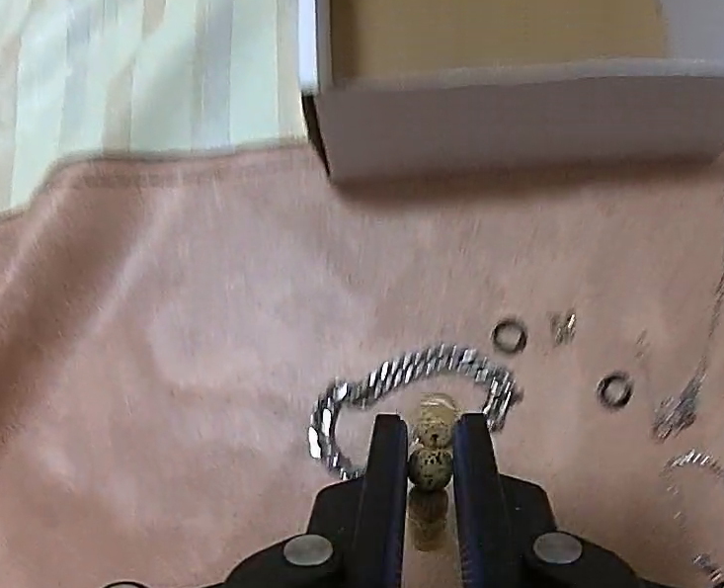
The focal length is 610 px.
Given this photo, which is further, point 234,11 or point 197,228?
point 234,11

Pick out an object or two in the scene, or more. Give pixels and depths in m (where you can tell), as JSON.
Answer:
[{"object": "pink cloth", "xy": [125, 344], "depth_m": 0.233}, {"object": "open white cardboard box", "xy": [521, 117], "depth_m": 0.202}, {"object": "thin necklace", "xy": [703, 354]}, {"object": "wooden bead bracelet", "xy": [432, 462]}, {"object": "thick silver chain", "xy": [408, 368]}, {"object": "striped cloth", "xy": [106, 18], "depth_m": 0.274}]

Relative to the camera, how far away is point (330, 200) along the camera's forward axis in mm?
245

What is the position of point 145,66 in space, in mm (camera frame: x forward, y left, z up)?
(252, 101, 102)

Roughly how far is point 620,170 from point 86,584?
286 mm

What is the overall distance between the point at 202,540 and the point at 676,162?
0.256 metres

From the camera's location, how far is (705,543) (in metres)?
0.200

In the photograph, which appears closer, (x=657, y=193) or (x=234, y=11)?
(x=657, y=193)

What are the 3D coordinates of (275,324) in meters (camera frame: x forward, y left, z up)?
(0.233, 0.034, -0.012)

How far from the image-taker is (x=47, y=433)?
225 millimetres

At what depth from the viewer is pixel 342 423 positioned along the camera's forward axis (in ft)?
0.731

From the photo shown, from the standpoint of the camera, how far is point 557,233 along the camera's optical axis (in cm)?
23.7

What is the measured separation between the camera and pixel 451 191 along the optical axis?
244 mm

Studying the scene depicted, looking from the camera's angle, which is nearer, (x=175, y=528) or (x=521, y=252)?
(x=175, y=528)

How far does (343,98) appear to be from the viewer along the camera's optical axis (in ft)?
0.604

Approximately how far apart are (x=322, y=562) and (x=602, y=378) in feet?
0.582

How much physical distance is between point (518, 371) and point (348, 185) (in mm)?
101

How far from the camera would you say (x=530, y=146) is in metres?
0.225
